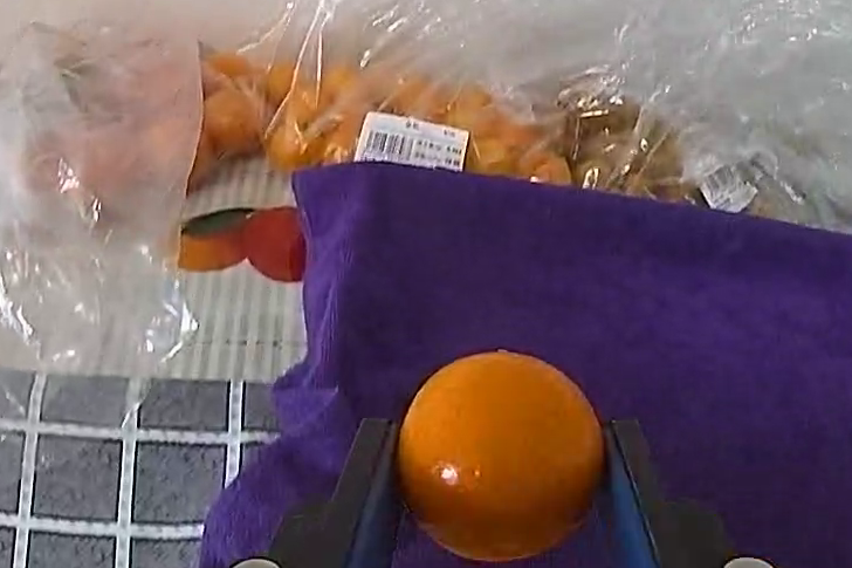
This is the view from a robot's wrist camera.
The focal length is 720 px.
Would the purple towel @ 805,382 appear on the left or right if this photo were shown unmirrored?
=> right
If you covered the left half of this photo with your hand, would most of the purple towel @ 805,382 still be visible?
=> yes
